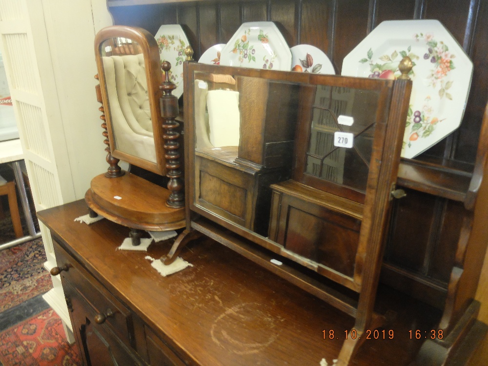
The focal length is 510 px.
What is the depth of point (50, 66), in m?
1.540
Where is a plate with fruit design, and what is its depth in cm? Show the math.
Location: (425, 74)
Edges: (384, 22), (453, 130)
Apparent span = sqrt((453 - 384)^2 + (130 - 22)^2) = 128 px
Physical span: about 27.0 cm
Depth = focal length * physical span / apparent span = 510 * 27.0 / 128 = 107.6 cm
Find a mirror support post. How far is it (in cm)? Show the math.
Location: (171, 140)
Edges: (165, 61), (176, 207)
Apparent span = sqrt((176 - 165)^2 + (207 - 61)^2) = 146 px
Physical span: about 39.3 cm
Depth = focal length * physical span / apparent span = 510 * 39.3 / 146 = 137.3 cm
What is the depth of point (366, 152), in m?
0.946
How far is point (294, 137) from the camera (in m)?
1.062
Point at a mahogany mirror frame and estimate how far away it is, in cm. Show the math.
Location: (152, 92)
Edges: (125, 27), (149, 170)
Apparent span = sqrt((149 - 125)^2 + (170 - 27)^2) = 145 px
Physical span: about 38.8 cm
Depth = focal length * physical span / apparent span = 510 * 38.8 / 145 = 136.5 cm
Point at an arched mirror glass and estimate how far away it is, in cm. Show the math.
Location: (132, 95)
Edges: (120, 26), (145, 168)
Apparent span = sqrt((145 - 120)^2 + (168 - 26)^2) = 144 px
Physical span: about 40.8 cm
Depth = focal length * physical span / apparent span = 510 * 40.8 / 144 = 144.5 cm
